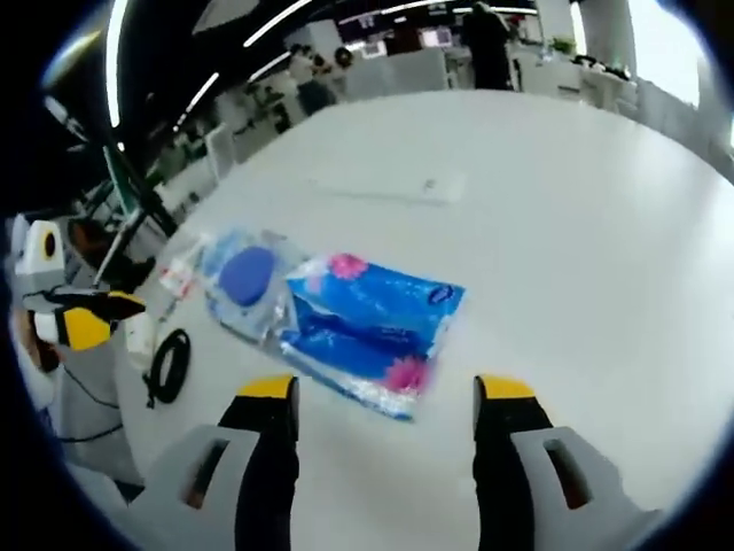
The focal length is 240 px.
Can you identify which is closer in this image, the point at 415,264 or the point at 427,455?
the point at 427,455

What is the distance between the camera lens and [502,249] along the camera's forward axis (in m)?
0.193

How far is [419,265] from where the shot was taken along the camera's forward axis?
20.9cm

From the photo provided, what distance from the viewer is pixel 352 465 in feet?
0.398

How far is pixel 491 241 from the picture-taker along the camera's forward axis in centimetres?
20.2

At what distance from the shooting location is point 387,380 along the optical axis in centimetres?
15.1

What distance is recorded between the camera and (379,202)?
0.930 feet

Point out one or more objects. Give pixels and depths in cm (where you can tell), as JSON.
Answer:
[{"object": "tissue pack", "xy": [374, 320], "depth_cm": 15.7}, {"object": "white power strip", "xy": [396, 188], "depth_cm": 29.2}, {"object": "bottle", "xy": [178, 276], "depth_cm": 28.3}, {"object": "coiled black cable", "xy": [170, 365]}, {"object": "Deeyeo pack", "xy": [248, 276], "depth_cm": 24.9}]

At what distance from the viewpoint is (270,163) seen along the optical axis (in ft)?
1.825

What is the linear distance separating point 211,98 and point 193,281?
17.138ft

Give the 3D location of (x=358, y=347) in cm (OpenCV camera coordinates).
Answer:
(-1.5, 5.6, 16.8)

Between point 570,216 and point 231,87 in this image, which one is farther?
point 231,87

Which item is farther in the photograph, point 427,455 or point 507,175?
point 507,175

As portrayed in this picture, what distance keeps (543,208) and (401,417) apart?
0.234 metres

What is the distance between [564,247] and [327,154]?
17.29 inches

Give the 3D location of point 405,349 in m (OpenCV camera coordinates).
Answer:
(0.017, 0.052, 0.150)

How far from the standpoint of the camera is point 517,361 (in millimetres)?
135

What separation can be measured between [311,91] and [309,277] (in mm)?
3660
